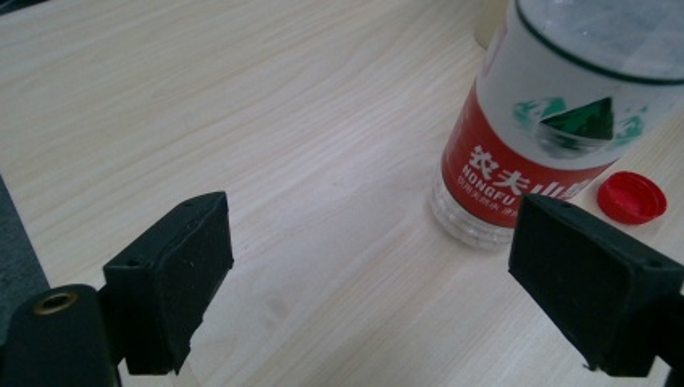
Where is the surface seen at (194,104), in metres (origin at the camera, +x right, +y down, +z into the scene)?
(-0.107, -0.065, 0.254)

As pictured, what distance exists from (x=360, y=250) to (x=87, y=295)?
0.15 meters

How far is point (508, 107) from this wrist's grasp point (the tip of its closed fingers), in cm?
6.1

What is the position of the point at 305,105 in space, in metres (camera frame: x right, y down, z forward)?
(-0.027, -0.064, 0.256)

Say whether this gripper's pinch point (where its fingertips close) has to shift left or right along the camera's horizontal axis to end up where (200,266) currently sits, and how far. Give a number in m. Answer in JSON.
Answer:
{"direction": "left", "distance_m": 0.040}

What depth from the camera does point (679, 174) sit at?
0.23m

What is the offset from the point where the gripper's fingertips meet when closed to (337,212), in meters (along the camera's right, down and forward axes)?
(-0.012, 0.003, 0.096)

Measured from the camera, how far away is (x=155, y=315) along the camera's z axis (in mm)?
63

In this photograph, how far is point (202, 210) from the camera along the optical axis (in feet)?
0.27

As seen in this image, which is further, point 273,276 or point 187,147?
point 187,147

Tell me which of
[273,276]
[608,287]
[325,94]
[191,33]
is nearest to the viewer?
[608,287]

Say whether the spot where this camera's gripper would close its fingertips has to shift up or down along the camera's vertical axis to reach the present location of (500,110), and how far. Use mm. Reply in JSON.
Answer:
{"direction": "up", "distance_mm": 37}

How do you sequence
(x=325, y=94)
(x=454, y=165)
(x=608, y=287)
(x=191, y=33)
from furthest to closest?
(x=191, y=33), (x=325, y=94), (x=454, y=165), (x=608, y=287)

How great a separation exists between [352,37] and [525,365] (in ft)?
0.88

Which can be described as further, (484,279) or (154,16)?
(154,16)

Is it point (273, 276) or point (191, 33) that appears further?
point (191, 33)

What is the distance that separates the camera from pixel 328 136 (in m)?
0.24

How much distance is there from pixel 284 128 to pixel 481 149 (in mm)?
143

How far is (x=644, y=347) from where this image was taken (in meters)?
0.06

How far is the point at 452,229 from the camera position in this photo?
0.19m

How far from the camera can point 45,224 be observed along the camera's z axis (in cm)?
19.9

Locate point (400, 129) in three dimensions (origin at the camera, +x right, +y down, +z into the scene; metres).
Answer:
(0.041, -0.045, 0.246)

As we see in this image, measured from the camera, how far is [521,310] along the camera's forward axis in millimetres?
181

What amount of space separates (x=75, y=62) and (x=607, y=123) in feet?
1.14

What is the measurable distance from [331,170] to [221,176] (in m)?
0.07

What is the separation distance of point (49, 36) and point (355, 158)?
0.933 feet

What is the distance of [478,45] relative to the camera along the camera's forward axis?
0.30 metres
